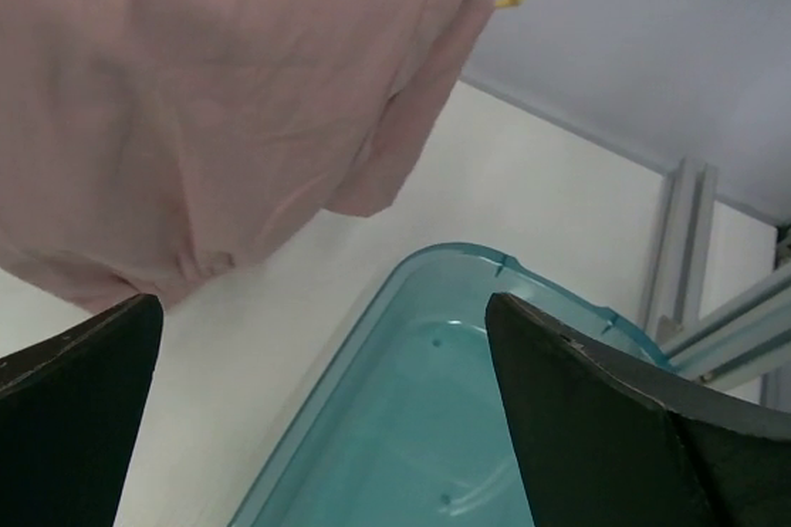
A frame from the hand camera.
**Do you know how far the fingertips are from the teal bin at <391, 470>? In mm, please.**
351 millimeters

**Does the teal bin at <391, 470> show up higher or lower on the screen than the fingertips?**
lower

